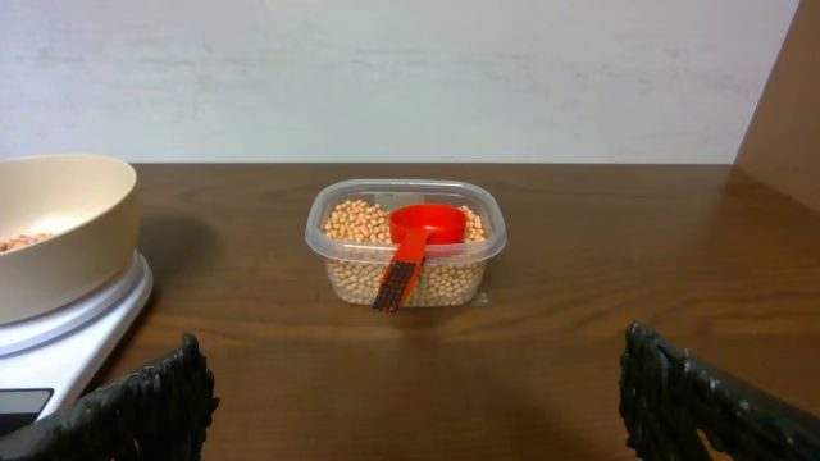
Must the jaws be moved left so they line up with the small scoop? no
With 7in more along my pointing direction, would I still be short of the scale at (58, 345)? no
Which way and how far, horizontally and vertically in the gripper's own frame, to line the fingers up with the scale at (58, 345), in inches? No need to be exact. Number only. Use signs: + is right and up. (-9, -5)
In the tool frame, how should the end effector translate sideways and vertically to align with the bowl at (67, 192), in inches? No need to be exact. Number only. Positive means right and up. (-12, -2)
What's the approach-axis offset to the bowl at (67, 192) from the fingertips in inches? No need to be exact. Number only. 10
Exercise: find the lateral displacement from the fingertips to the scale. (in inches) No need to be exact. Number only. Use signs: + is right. -9
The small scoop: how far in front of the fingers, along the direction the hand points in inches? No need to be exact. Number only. 10
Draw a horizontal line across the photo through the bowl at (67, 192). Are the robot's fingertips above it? no
